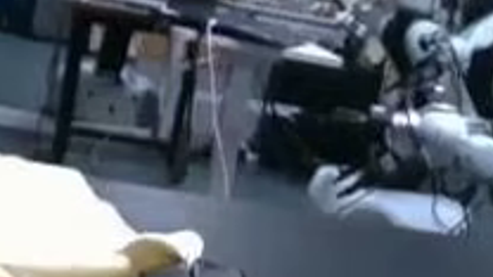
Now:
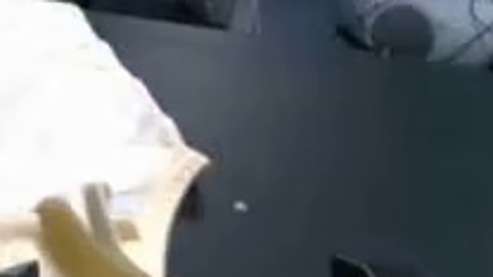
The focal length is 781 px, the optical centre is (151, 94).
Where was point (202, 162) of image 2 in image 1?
out of view
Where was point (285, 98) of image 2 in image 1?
[295, 259]
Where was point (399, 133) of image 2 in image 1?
out of view
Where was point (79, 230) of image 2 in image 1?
out of view
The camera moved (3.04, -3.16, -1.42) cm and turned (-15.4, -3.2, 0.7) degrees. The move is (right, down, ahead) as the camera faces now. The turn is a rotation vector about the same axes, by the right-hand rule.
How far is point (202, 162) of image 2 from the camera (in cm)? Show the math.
Match in image 1: out of view, so can't triangulate
Depth ≈ 39.6 cm
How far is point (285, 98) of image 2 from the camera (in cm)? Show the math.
Match in image 1: (295, 259)
Lens distortion: small
With the camera's turn undone = (295, 259) rotated by (15.4, 3.2, -0.7) degrees = (338, 45)
Shift in x = 338 − 285 = 53 px
Pixels from centre = 338 − 151 = 187 px
Depth = (focal length × move right − pixels from centre × move ahead) / shift = (781 × 3.04 − 187 × (-1.42)) / 53 = (2374.24 − (-265.54)) / 53 = 2639.78 / 53 = 49.8 cm
